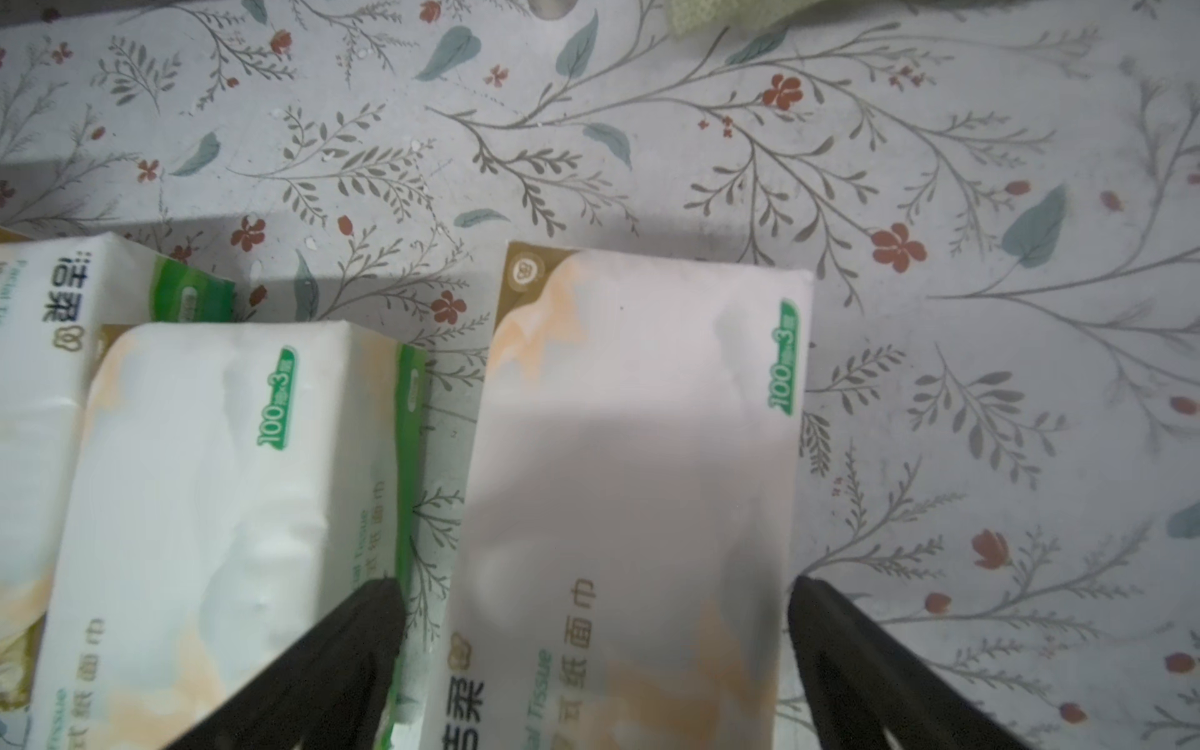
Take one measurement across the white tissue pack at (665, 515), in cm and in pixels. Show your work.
Actual size ≈ 7.8 cm
Edges: (466, 496), (790, 527)
Size in pixels = √((790 - 466)² + (527 - 496)²) = 325 px
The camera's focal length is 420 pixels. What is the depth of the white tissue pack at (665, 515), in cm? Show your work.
Depth = focal length × actual size / size in pixels = 420 × 7.8 / 325 = 10.1 cm
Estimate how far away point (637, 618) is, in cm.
9.6
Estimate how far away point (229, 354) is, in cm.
12.5
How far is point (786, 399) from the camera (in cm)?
10.0
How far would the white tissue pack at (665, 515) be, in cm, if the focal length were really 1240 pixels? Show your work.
Depth = focal length × actual size / size in pixels = 1240 × 7.8 / 325 = 29.8 cm
